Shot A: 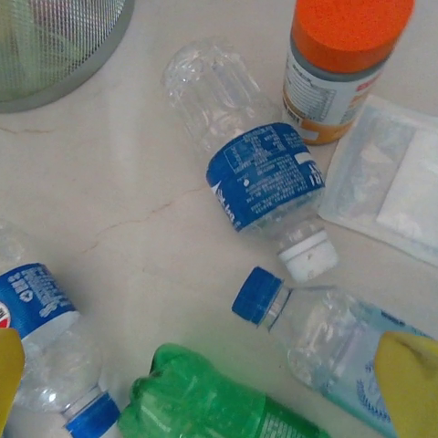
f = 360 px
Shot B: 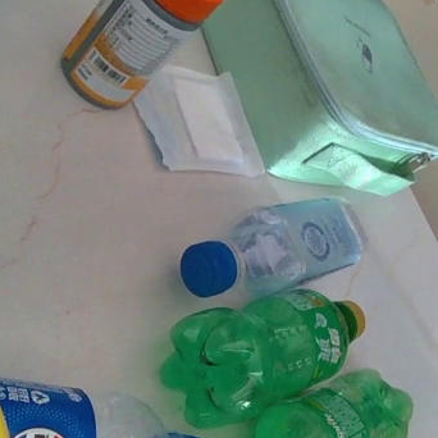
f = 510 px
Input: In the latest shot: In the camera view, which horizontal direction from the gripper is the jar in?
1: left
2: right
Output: 1
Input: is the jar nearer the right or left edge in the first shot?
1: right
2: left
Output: 1
